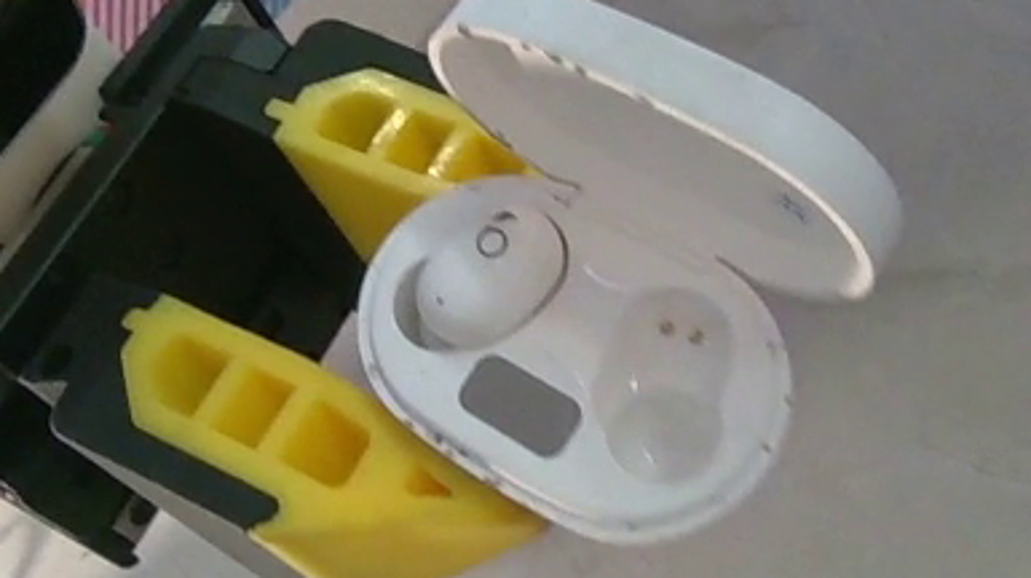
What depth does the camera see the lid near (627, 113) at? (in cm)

11.4 cm

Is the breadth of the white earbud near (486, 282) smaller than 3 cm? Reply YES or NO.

YES

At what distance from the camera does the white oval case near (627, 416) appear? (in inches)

5.2 in

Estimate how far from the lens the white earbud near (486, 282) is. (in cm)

13.9 cm

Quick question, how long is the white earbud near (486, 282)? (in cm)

2.2 cm

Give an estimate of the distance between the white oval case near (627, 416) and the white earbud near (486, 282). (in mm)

25 mm

